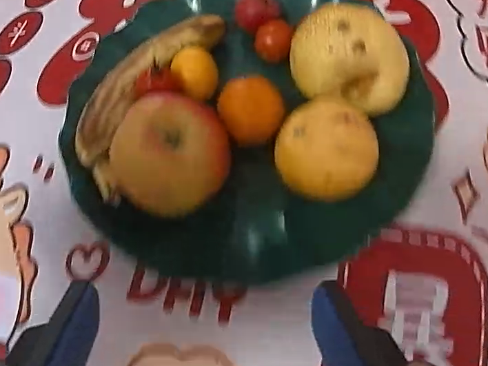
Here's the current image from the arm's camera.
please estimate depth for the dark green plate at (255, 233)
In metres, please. Roughly 0.231 metres from the viewpoint.
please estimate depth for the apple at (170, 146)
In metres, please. Roughly 0.210 metres from the viewpoint.
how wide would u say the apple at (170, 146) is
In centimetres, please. Somewhere near 6.2 centimetres.
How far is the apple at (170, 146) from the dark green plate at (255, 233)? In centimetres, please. About 6.8 centimetres apart.
